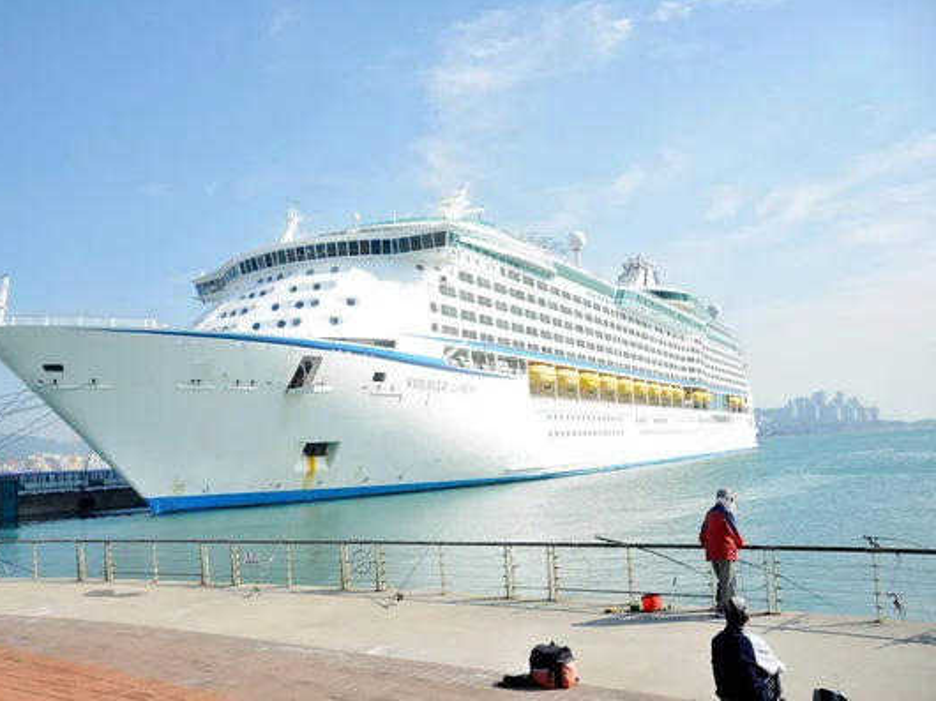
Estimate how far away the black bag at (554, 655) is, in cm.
636.3
